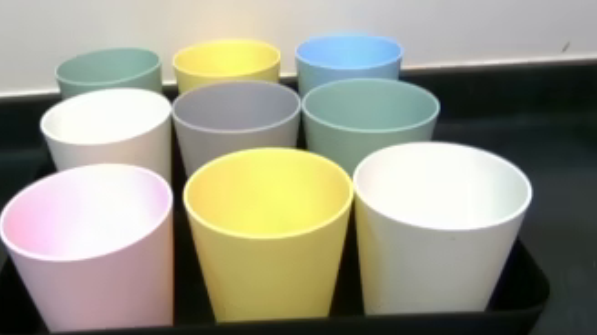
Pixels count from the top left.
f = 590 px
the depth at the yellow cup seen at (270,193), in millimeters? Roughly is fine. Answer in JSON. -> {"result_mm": 325}
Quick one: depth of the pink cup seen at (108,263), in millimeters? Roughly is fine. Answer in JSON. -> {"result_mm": 249}
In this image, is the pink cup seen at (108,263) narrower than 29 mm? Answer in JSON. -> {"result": false}
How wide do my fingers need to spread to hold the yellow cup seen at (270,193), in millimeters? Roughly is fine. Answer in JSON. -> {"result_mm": 69}
